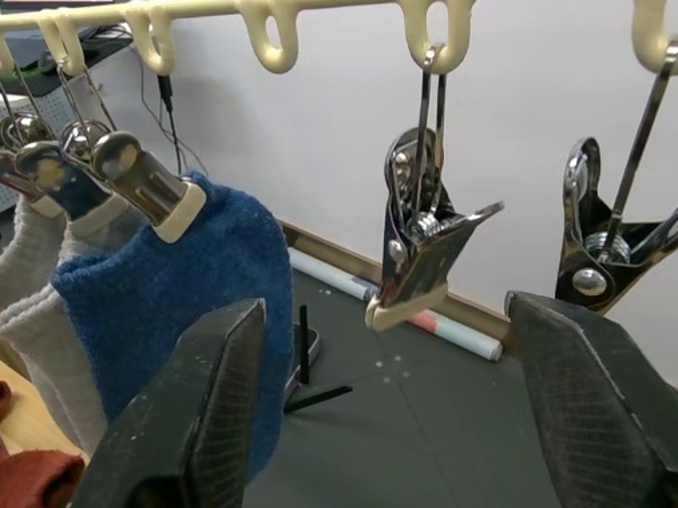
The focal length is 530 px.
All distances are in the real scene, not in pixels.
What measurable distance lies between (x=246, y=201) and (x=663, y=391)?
0.505ft

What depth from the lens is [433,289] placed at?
21.5 centimetres

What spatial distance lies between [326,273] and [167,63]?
120.2cm

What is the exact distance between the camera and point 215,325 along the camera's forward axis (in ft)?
0.283

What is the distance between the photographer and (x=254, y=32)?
11.2 centimetres

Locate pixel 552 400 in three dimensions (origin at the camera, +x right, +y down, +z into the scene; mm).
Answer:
(35, 24, 86)

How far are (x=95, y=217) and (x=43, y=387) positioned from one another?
0.099 meters

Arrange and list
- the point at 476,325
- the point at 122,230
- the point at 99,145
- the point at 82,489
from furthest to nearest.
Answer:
1. the point at 476,325
2. the point at 122,230
3. the point at 99,145
4. the point at 82,489

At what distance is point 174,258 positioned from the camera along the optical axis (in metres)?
0.181

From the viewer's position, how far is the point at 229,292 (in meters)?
0.196

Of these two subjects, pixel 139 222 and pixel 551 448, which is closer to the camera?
pixel 551 448

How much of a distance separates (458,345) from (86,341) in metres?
1.085

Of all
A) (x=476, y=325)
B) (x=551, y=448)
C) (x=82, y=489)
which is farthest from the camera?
(x=476, y=325)

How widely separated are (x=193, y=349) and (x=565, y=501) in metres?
0.062

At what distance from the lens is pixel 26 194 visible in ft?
0.640

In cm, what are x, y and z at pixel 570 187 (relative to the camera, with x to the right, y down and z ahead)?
(9.5, -2.7, 21.4)

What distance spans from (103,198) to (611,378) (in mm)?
173

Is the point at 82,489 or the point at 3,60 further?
the point at 3,60

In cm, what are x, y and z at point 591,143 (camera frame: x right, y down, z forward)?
(10.3, -4.5, 21.1)

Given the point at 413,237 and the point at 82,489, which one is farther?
the point at 413,237

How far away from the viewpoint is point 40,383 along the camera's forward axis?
0.233m

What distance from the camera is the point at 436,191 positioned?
0.181 m

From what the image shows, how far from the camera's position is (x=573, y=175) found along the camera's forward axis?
8.36 inches
